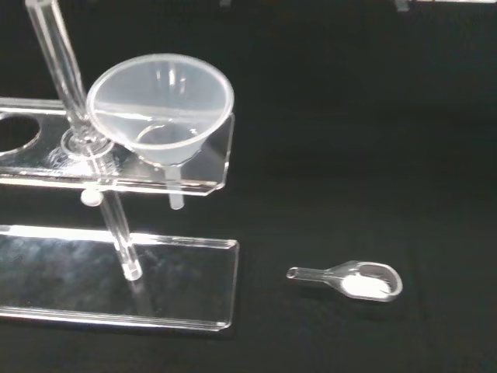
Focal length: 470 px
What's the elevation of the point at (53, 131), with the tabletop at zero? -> Relative to the tabletop, the height of the point at (53, 131) is 17.9 centimeters.
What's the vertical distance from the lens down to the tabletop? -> The lens's height over the tabletop is 40.8 centimeters.
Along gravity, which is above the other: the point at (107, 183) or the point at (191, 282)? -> Of the point at (107, 183) and the point at (191, 282), the point at (107, 183) is higher.
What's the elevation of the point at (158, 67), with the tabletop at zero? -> Measured up from the tabletop, the point at (158, 67) is at 21.9 centimeters.
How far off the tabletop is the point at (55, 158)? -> Relative to the tabletop, the height of the point at (55, 158) is 17.9 centimeters.
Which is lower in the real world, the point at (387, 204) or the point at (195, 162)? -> The one that's lower is the point at (387, 204).
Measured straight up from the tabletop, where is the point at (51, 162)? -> Measured up from the tabletop, the point at (51, 162) is at 17.9 centimeters.
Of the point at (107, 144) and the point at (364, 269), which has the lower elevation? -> Of the point at (107, 144) and the point at (364, 269), the point at (364, 269) is lower.
